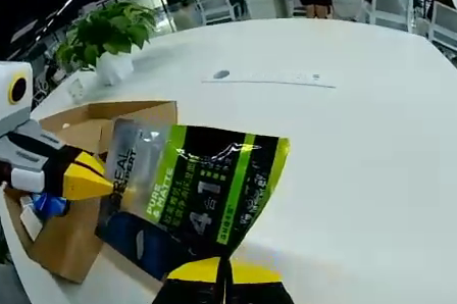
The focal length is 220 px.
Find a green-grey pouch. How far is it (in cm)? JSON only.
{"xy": [193, 196], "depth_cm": 14.1}
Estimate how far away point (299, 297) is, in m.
0.152
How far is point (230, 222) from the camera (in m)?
0.126
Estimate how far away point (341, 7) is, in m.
1.935
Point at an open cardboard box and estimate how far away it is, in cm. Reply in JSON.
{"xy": [81, 232], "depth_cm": 21.4}
